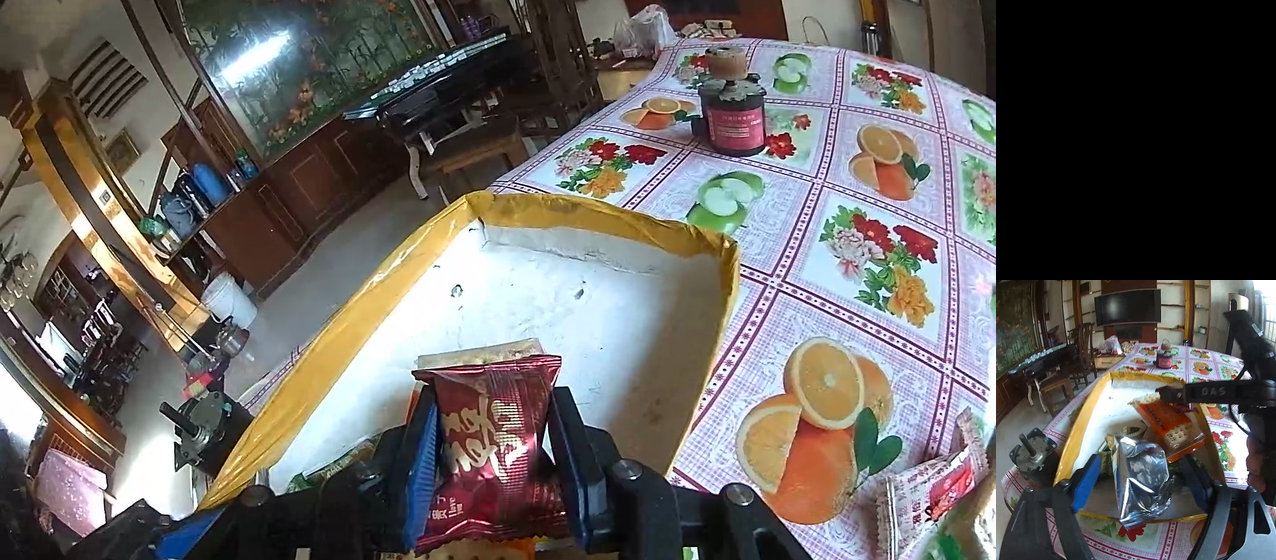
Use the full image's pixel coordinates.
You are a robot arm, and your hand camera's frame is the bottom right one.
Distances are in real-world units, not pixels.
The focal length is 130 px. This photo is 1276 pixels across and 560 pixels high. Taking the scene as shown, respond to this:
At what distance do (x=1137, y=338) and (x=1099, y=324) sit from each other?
0.84 meters

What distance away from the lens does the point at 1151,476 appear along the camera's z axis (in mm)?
99

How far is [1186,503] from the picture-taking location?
12.6 cm

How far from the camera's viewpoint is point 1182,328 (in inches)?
71.57

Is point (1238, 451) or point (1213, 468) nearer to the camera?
point (1213, 468)

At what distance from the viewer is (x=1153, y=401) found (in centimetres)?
19.7

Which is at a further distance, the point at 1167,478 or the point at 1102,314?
the point at 1102,314

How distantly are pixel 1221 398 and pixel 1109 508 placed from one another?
0.15 meters

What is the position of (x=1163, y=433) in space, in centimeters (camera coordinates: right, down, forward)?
(3.3, 1.6, 16.0)

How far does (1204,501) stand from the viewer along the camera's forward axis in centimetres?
6.0

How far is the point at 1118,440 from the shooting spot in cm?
10.9

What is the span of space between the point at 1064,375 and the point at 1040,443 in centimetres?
143.4

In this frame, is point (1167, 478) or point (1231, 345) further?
point (1231, 345)

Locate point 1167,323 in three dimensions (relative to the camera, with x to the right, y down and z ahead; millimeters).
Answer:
(539, -1710, 1839)

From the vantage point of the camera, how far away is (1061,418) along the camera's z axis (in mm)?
246

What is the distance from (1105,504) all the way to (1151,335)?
2.58 meters

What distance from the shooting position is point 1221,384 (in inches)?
2.94
